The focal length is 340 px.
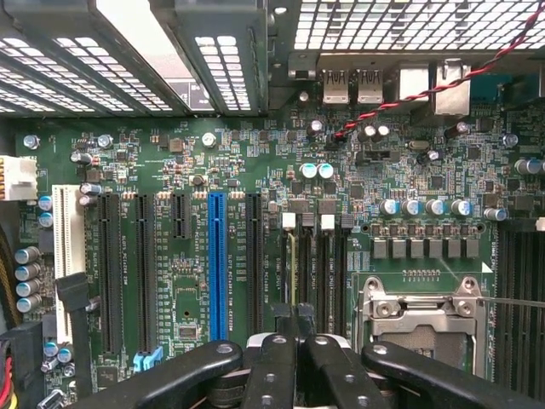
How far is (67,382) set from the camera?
0.198 meters

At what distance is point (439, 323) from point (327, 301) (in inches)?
2.59

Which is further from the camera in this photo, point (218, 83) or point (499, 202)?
point (499, 202)

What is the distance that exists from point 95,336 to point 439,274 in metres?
0.206

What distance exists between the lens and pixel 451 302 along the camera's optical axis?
0.194 metres

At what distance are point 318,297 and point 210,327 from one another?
6.4 cm

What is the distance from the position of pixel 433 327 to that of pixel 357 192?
0.090m

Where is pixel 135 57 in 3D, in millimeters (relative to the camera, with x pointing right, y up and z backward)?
(-45, 50, -110)

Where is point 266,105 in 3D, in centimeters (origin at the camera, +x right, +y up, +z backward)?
(-0.2, 5.4, -17.7)

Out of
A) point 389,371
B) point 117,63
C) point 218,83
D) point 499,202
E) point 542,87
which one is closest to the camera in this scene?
point 389,371

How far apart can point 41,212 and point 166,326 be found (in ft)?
0.324

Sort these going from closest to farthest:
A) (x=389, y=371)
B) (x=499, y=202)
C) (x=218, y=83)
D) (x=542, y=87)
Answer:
(x=389, y=371) → (x=218, y=83) → (x=542, y=87) → (x=499, y=202)

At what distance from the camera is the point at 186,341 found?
0.647ft

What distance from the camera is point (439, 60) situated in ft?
0.525

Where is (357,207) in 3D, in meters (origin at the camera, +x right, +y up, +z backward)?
(0.049, 0.001, -0.194)

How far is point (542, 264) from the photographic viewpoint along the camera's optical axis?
193mm

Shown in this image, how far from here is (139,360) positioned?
0.608ft

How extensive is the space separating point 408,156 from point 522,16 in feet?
0.266

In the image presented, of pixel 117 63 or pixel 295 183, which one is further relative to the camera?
pixel 295 183

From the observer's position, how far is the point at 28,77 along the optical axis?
126 millimetres

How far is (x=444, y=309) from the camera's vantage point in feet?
0.635

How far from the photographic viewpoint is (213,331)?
0.192 meters

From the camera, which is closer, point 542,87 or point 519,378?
point 542,87
